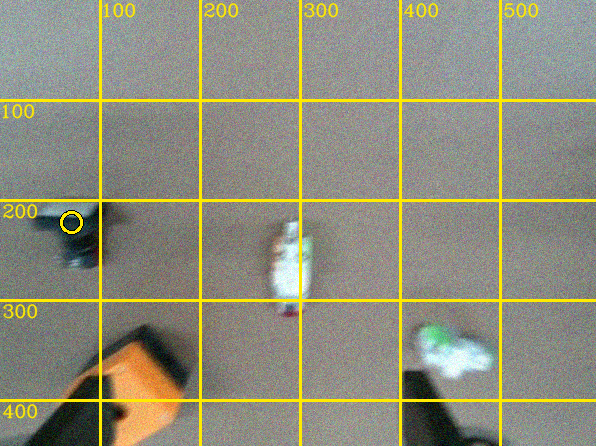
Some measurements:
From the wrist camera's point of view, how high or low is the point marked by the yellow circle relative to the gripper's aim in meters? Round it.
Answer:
up by 0.02
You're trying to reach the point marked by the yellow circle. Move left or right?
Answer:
left
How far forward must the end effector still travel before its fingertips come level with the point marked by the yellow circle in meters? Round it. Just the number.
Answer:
0.24
